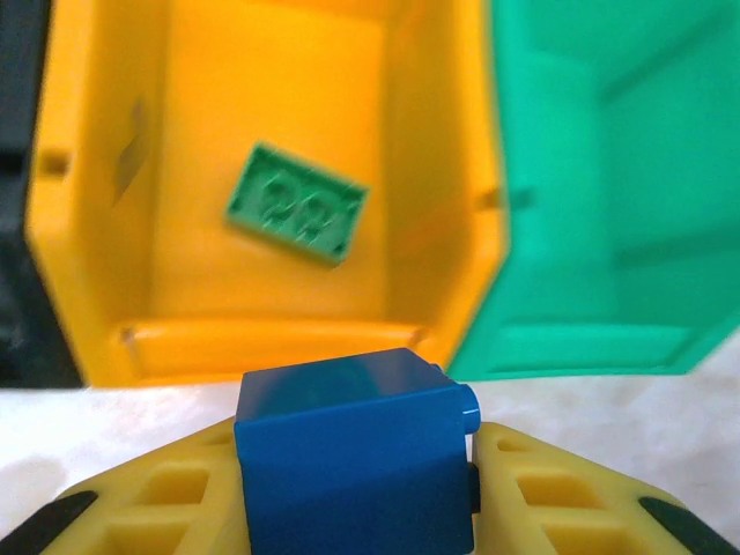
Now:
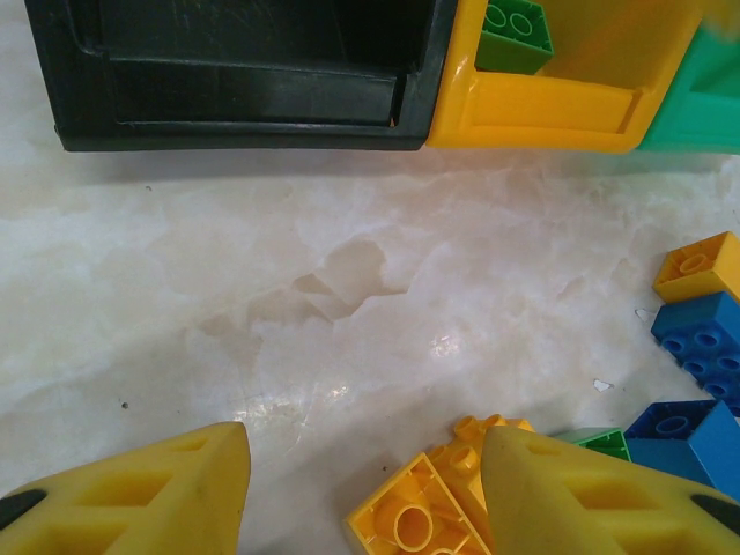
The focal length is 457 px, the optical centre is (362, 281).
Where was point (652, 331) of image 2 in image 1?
out of view
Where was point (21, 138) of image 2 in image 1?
out of view
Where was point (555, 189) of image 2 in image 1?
hidden
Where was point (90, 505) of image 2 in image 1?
on the gripper
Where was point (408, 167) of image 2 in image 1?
hidden
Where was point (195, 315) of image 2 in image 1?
out of view
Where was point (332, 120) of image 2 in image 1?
out of view
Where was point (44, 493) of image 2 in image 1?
on the gripper
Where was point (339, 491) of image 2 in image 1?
out of view
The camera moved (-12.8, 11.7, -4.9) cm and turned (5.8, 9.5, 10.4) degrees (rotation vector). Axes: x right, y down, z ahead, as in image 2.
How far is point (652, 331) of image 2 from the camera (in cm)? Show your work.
Same point in image 1: out of view, so can't triangulate
Depth ≈ 22.9 cm
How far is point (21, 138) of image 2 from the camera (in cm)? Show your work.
Same point in image 1: out of view, so can't triangulate
Depth ≈ 15.0 cm
